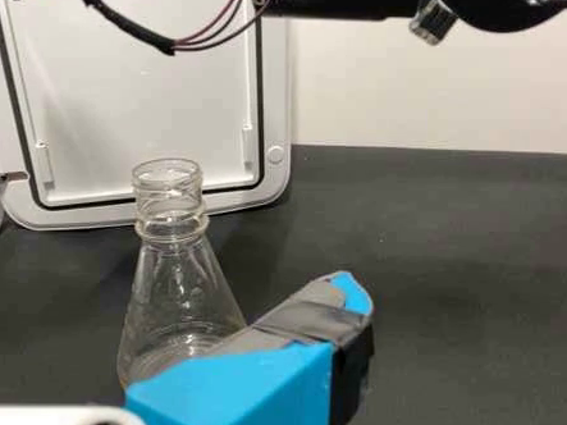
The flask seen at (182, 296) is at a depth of 30 cm.
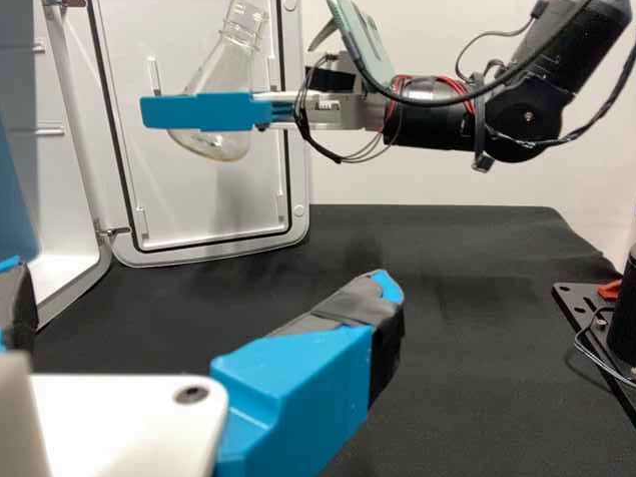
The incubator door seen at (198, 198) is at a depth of 60 cm.
